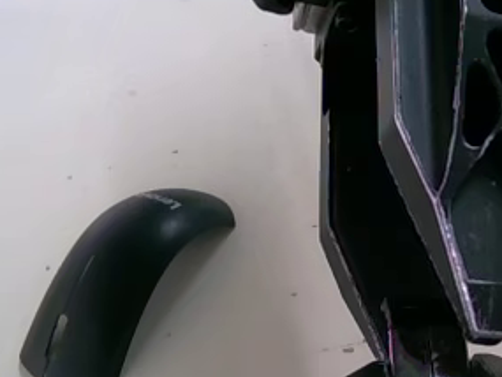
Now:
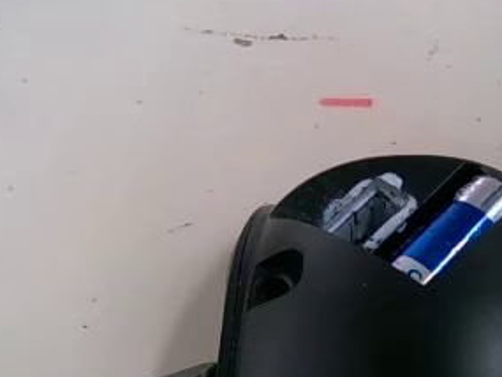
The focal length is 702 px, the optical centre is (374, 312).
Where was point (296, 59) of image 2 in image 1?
hidden
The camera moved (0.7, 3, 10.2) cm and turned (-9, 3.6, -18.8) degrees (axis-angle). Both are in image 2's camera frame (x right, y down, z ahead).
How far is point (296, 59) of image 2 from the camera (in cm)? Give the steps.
Same point in image 1: hidden, so can't triangulate
Estimated depth: about 16.0 cm
